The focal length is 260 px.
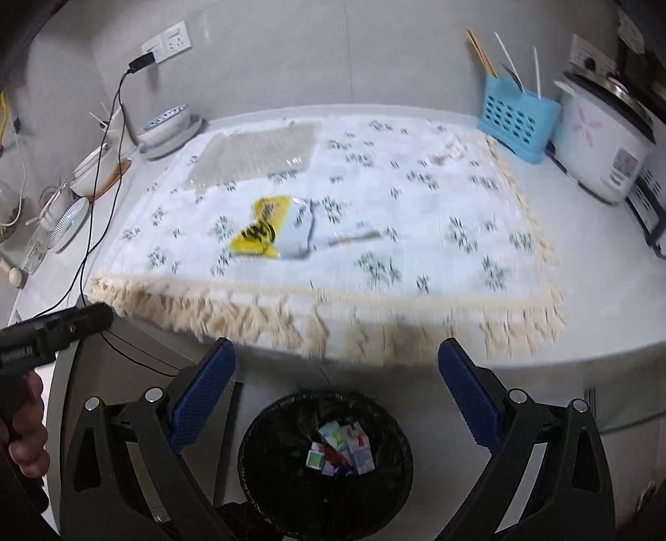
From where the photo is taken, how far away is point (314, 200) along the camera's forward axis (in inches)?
11.99

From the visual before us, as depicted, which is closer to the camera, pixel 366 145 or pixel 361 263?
pixel 361 263

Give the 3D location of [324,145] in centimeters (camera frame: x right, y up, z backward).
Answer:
(-2.4, 20.5, -38.3)

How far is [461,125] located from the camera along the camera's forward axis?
395 mm

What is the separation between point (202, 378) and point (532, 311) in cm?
26.8

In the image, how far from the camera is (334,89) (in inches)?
18.82

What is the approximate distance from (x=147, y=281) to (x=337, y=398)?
1.058 feet

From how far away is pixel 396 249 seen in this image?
0.251m

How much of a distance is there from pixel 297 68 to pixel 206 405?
0.621 meters

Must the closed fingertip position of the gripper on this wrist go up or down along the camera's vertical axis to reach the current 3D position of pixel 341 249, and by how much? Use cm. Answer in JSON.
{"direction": "up", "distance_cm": 5.8}

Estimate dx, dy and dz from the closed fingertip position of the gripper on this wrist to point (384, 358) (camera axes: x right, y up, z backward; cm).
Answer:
(3.5, -3.3, -6.6)

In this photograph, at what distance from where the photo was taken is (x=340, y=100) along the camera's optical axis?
0.502 meters

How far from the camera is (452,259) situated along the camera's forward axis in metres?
0.242

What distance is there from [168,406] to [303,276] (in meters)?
0.184

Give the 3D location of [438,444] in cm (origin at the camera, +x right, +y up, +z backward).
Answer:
(36.4, -63.5, -73.6)

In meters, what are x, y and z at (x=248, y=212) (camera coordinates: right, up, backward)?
(-0.115, 0.074, -0.304)

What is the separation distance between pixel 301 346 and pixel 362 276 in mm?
84

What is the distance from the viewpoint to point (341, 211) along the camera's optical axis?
0.289 m

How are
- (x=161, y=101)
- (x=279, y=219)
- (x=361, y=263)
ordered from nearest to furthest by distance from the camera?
(x=361, y=263) < (x=279, y=219) < (x=161, y=101)

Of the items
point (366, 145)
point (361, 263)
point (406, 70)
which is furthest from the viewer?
point (406, 70)

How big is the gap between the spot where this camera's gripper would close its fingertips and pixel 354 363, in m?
0.083

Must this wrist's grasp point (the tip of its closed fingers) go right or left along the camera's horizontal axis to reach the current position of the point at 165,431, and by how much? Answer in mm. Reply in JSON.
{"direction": "left", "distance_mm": 52}

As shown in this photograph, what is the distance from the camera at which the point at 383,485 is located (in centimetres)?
34.8

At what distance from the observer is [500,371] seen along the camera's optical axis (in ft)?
0.620

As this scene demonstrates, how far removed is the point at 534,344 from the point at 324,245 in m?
0.235

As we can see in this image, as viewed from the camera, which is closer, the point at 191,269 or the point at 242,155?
the point at 191,269

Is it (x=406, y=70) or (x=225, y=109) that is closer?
(x=406, y=70)
